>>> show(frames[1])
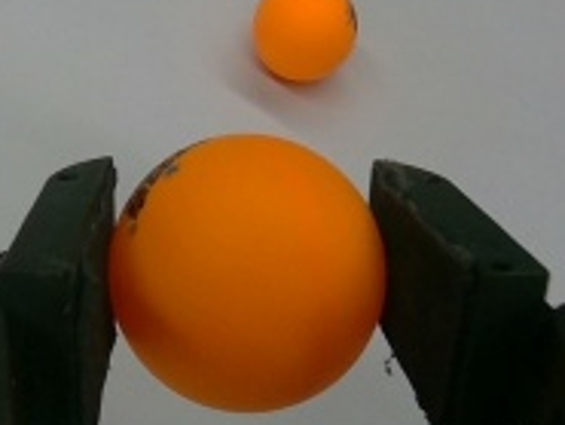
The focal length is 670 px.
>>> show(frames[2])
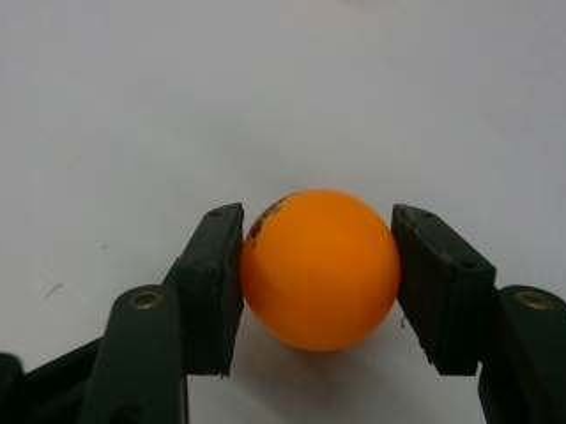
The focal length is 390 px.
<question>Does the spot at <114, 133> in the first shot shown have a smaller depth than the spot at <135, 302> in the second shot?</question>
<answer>no</answer>
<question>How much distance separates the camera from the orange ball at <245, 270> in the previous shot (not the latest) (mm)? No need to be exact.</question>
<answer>approximately 75 mm</answer>
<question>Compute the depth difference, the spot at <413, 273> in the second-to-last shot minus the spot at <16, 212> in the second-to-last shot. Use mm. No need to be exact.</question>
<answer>approximately -130 mm</answer>
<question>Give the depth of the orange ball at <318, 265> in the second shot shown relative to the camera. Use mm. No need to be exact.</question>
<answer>approximately 73 mm</answer>
